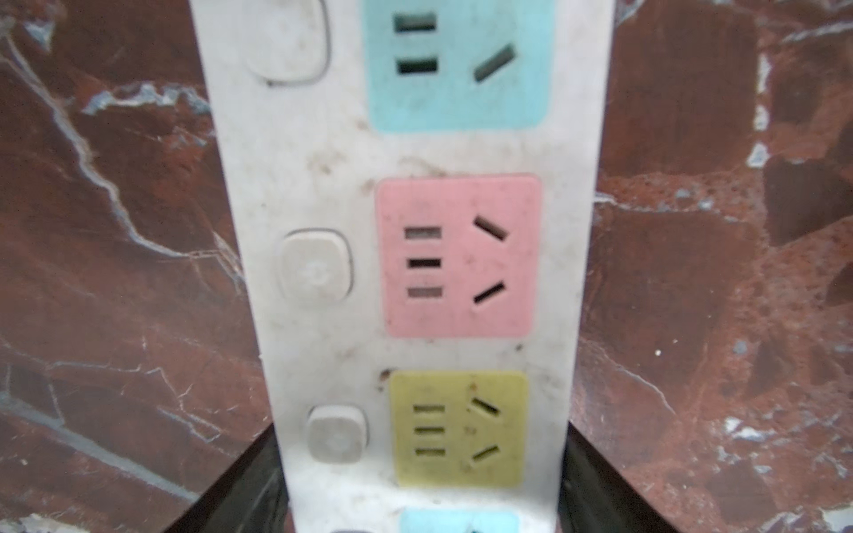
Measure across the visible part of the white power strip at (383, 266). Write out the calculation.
Actual span ≈ 7.4 cm
Edge pixels: (244, 266), (584, 266)
Span in pixels = 584 - 244 = 340 px
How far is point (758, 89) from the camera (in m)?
0.08
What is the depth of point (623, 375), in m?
0.11
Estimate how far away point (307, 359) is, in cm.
7.0
